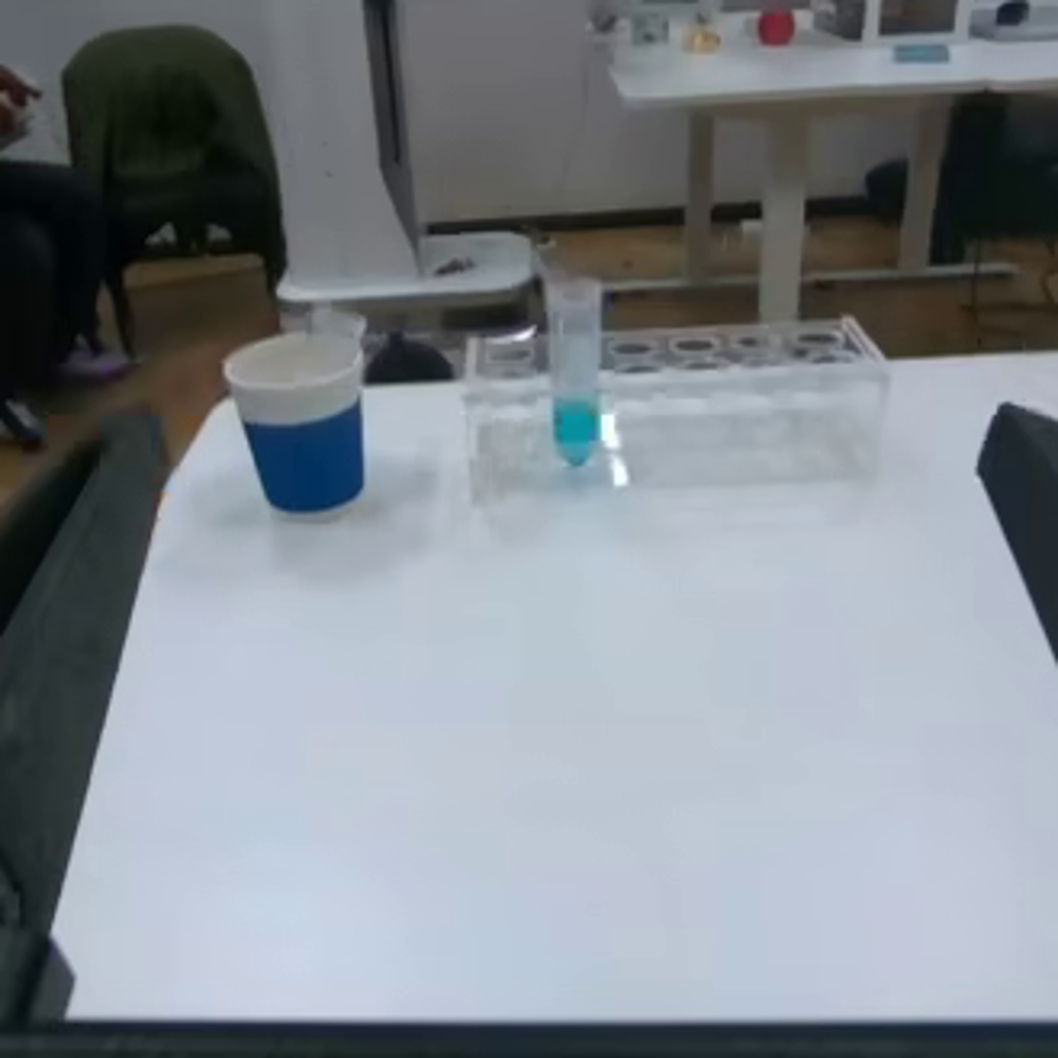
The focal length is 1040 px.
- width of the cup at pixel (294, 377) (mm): 63
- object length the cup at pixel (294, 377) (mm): 102
